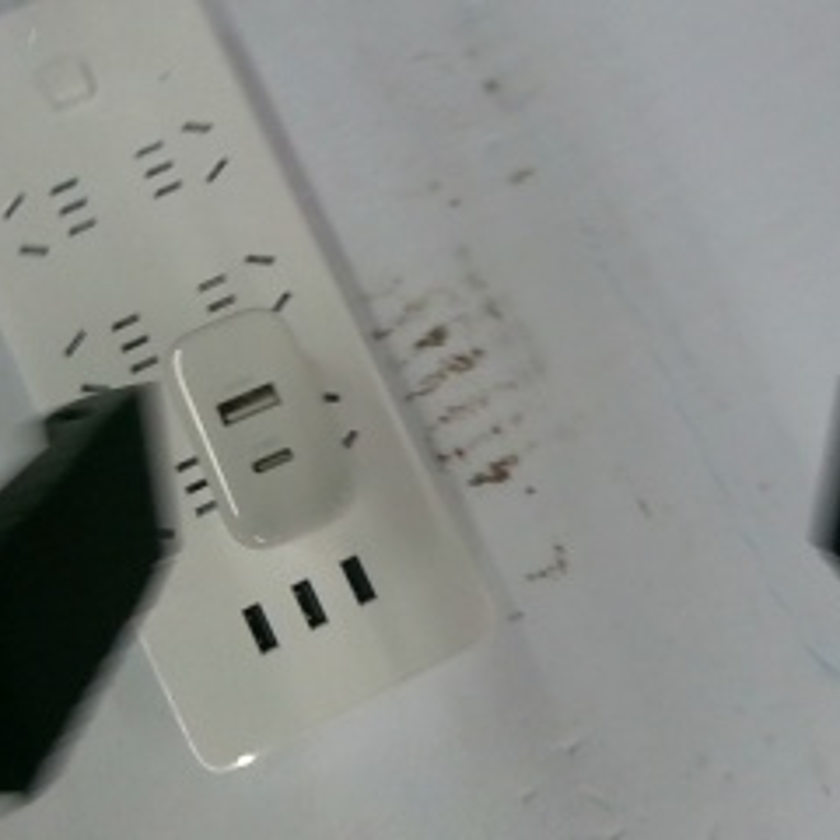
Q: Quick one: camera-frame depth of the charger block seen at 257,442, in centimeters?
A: 20.0 centimeters
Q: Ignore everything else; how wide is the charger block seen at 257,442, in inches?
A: 1.4 inches
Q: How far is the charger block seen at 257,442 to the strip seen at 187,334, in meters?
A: 0.035 meters
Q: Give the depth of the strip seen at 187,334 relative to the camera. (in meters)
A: 0.202 meters
